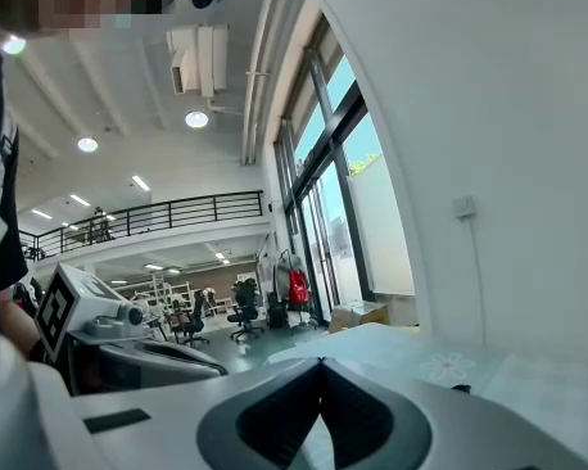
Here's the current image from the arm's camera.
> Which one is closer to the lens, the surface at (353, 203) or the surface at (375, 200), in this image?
The surface at (375, 200) is closer.
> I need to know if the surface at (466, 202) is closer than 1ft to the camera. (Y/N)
N
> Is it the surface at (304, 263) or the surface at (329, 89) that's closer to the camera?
The surface at (329, 89).
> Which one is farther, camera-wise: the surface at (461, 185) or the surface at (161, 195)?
I'd go with the surface at (161, 195).
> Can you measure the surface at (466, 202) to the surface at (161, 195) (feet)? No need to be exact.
It comes to 19ft.
